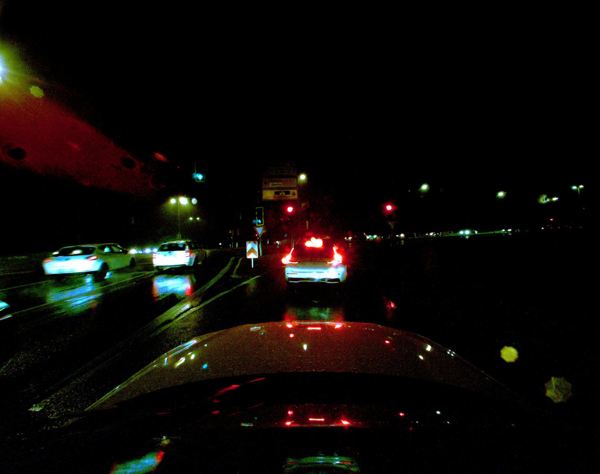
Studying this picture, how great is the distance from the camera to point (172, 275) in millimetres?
9528

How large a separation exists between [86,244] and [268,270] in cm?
763

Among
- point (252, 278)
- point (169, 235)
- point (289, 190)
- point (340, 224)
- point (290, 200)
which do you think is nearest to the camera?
point (252, 278)

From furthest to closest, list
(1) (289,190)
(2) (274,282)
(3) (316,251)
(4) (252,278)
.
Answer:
(1) (289,190)
(4) (252,278)
(2) (274,282)
(3) (316,251)

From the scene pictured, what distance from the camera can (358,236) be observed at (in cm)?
3869

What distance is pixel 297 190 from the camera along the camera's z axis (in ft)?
51.5

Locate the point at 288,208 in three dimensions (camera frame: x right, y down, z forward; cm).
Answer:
(-260, -460, 3789)

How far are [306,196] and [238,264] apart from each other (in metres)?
6.71

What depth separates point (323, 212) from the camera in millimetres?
51049

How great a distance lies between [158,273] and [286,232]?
137 feet

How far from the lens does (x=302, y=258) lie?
20.1 ft

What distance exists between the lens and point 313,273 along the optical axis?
19.7 ft

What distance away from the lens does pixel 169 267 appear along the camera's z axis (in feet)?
32.9

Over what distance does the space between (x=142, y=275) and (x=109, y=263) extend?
178 centimetres

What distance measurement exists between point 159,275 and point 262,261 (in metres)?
4.77

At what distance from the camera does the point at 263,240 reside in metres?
10.1

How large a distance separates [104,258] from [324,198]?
46.1 metres

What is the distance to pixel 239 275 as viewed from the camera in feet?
27.8

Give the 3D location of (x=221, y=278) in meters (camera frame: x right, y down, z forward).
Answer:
(-3.08, 1.58, 8.35)

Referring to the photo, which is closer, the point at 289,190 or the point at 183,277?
the point at 183,277

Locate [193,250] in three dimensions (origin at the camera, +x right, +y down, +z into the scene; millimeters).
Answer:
(-5549, 749, 11286)

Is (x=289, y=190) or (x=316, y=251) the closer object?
(x=316, y=251)
